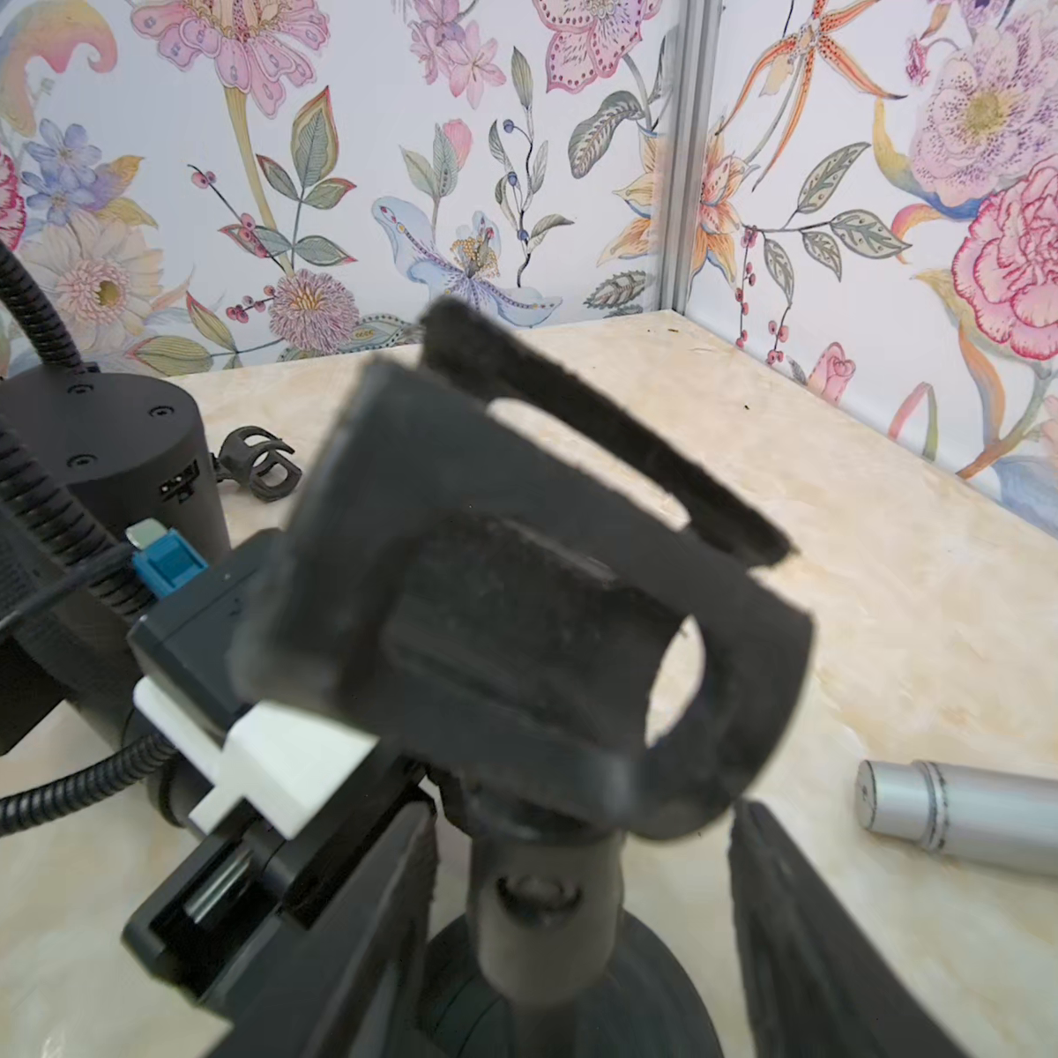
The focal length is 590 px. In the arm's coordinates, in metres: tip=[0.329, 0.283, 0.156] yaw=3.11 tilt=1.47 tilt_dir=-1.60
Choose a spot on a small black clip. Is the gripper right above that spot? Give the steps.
Small black clip: at (256, 461)
Where the gripper would land: (586, 845)
Offset right in the picture ≈ -0.237 m
Offset up in the picture ≈ 0.324 m
Picture right, in the arm's axes = (cos(yaw), sin(yaw)) = (cos(3.11), sin(3.11)) = (-1.000, 0.032)
Picture up, in the arm's axes = (-sin(yaw), cos(yaw)) = (-0.032, -1.000)
Move = offset right · picture right + offset up · picture up = -0.237 · (-1.000, 0.032) + 0.324 · (-0.032, -1.000) = (0.227, -0.332) m
New position = tip + move = (0.329, 0.283) + (0.227, -0.332) = (0.556, -0.049) m
Distance to move = √(0.227² + (-0.332)²) = 0.402 m
Lined up (within 0.02 m)? 0.402 ≥ 0.02, so no
